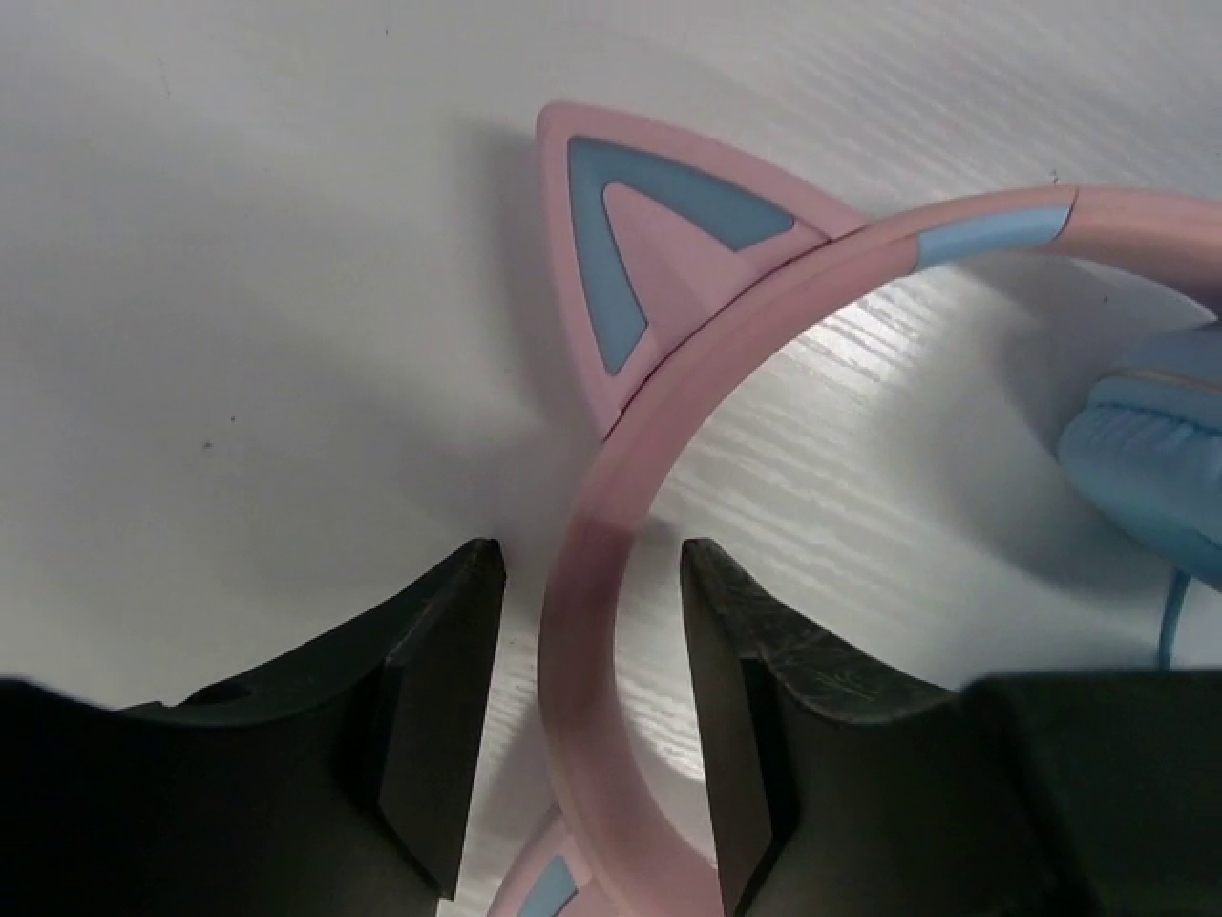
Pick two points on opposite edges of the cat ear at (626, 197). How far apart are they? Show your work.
Physical span ≈ 4.0 cm
Opposite edges: (552, 105), (718, 310)
Span in the image = √((718 − 552)² + (310 − 105)²) = 264 px
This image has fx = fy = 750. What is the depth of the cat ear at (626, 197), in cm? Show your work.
Depth = focal length × physical span / span in the image = 750 × 4.0 / 264 = 11.4 cm
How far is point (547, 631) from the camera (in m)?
0.134
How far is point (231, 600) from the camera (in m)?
0.145
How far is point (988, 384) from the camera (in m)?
0.156
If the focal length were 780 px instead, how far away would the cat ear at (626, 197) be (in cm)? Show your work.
Depth = focal length × physical span / span in the image = 780 × 4.0 / 264 = 11.8 cm
